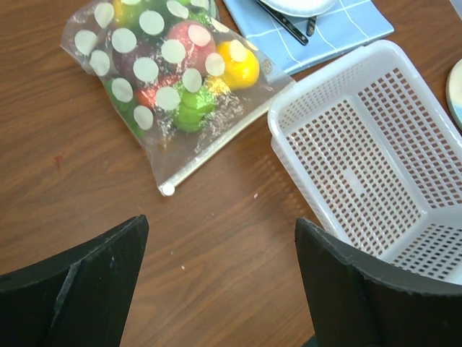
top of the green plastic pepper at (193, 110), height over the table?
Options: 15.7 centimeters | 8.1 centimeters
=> 8.1 centimeters
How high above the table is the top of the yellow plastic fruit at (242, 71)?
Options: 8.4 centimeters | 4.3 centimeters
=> 8.4 centimeters
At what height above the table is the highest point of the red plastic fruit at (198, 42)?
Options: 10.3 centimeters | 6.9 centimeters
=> 10.3 centimeters
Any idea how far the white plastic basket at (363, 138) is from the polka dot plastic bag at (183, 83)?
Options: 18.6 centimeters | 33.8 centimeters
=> 33.8 centimeters
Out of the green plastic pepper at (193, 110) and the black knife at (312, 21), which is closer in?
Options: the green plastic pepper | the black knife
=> the green plastic pepper
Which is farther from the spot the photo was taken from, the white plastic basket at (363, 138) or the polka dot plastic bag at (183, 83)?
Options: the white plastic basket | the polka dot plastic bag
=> the white plastic basket
